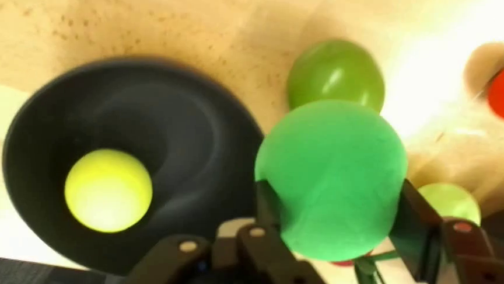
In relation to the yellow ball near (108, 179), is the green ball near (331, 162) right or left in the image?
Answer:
Right
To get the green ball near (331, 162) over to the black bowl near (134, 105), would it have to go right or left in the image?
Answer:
Left
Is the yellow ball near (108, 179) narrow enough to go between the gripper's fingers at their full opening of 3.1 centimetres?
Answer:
No
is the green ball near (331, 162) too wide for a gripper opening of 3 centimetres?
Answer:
Yes
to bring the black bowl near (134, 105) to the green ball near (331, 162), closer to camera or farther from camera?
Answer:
Closer
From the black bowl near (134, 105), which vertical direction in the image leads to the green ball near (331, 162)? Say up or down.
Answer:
Down
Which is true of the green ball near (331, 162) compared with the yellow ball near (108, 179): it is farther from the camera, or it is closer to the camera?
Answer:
Closer
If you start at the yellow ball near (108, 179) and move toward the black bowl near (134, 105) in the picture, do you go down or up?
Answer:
Up
